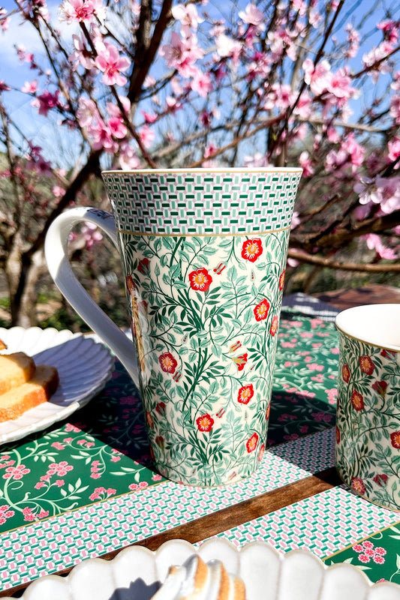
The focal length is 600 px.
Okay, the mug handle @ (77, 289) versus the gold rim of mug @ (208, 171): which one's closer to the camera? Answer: The gold rim of mug
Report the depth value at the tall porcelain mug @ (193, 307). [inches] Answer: 10 in
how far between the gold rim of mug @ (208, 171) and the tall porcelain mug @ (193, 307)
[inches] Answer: 2 in
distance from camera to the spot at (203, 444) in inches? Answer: 11 in
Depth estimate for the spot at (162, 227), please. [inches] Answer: 10 in
